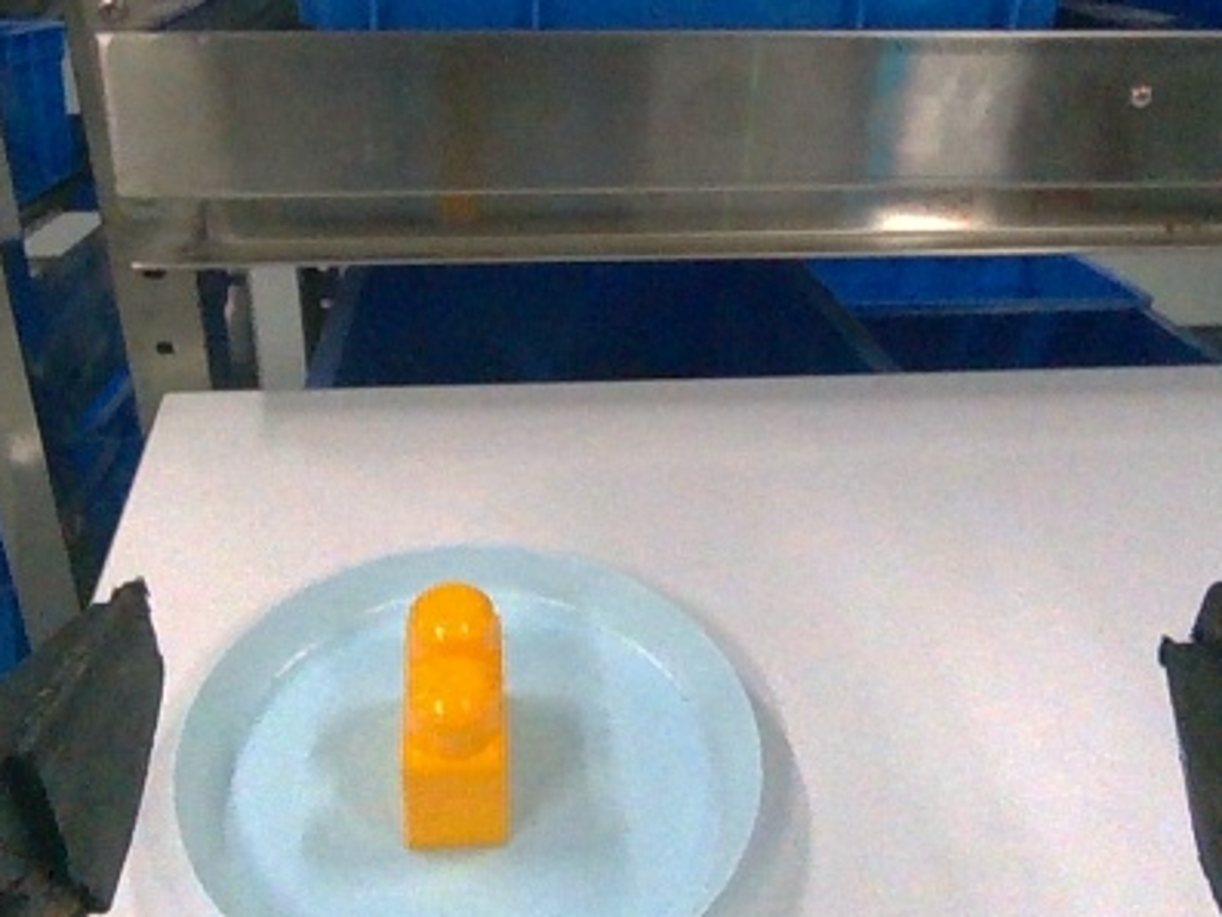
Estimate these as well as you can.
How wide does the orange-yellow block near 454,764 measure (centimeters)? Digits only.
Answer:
2.7
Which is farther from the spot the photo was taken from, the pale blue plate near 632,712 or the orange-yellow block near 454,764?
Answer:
pale blue plate
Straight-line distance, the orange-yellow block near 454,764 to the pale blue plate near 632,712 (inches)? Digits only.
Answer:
3.3
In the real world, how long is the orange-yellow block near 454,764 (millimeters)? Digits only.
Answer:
78
